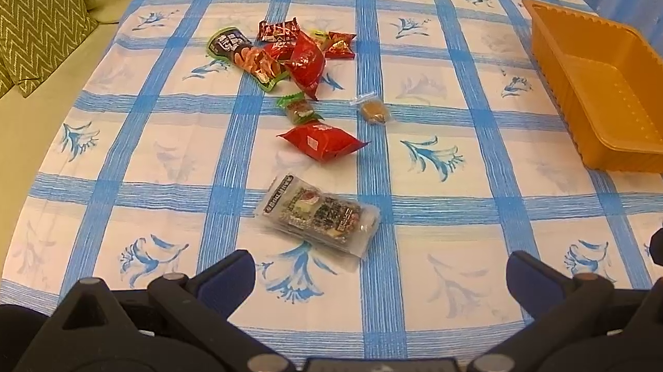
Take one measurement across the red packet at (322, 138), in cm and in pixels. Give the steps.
Real size ≈ 3.0 cm
Edges: (312, 158), (330, 126)
Size in the image = √((330 - 312)² + (158 - 126)²) = 37 px
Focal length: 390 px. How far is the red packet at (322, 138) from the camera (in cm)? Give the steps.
Distance from the camera = focal length × real size / size in the image = 390 × 3.0 / 37 = 31.6 cm
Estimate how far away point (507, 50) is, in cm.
49.6
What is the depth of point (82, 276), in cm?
22.7
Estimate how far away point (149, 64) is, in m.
0.390
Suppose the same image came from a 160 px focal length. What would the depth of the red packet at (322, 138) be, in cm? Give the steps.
Distance from the camera = focal length × real size / size in the image = 160 × 3.0 / 37 = 13.0 cm
